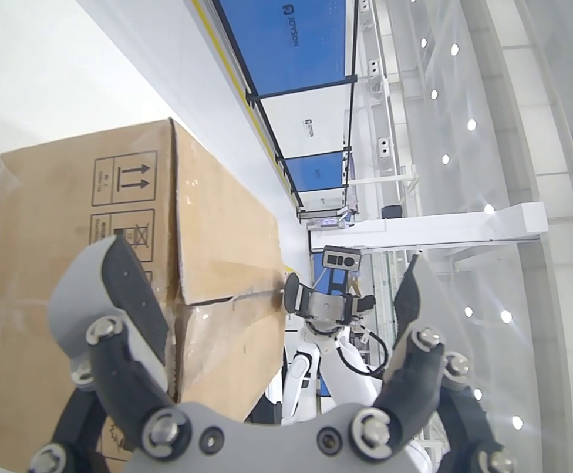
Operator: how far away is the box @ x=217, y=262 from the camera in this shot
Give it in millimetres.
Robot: Approximately 201 mm.
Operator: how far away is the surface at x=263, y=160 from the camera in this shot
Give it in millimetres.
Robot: Approximately 3619 mm.
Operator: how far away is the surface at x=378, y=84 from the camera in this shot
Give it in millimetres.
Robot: Approximately 6291 mm.
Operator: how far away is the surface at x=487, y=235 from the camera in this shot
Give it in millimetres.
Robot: Approximately 4803 mm.
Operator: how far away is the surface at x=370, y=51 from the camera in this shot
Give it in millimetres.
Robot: Approximately 5873 mm.
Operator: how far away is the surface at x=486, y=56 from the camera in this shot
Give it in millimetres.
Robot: Approximately 5113 mm.
